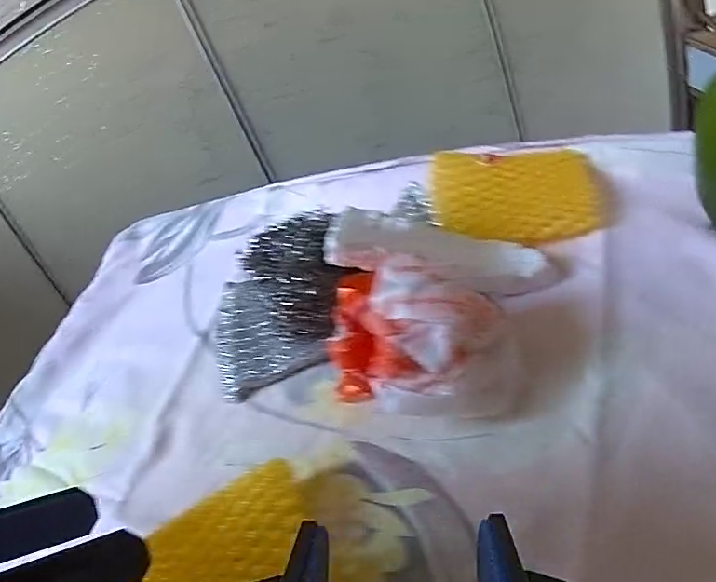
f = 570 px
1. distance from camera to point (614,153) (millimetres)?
280
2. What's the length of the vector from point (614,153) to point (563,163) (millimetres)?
34
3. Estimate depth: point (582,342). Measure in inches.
8.4
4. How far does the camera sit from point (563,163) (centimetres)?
27.5
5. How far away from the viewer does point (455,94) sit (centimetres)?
84.2
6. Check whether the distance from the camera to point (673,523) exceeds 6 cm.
Yep.
